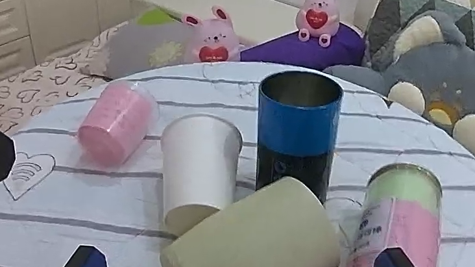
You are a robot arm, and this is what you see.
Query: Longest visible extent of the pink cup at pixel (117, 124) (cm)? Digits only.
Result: 8.7
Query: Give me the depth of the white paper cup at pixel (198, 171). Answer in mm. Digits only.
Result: 301
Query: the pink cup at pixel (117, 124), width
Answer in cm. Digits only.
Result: 5.9
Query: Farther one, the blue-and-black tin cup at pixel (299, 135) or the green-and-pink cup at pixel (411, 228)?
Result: blue-and-black tin cup
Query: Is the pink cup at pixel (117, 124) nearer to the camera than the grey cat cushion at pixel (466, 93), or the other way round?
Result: pink cup
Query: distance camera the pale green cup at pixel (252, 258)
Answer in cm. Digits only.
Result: 23.4
